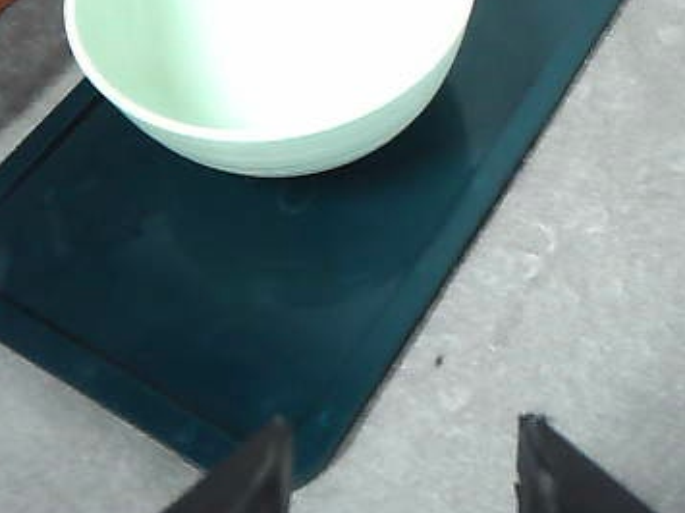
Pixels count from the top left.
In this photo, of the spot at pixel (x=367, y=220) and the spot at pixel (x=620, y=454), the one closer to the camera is the spot at pixel (x=620, y=454).
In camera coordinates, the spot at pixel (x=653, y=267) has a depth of 11.3 inches.
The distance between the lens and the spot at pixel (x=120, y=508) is 10.6 inches.
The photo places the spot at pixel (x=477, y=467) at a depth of 10.4 inches.
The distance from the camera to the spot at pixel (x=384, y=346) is 11.0 inches.
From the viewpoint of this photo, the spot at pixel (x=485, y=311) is 11.3 inches away.
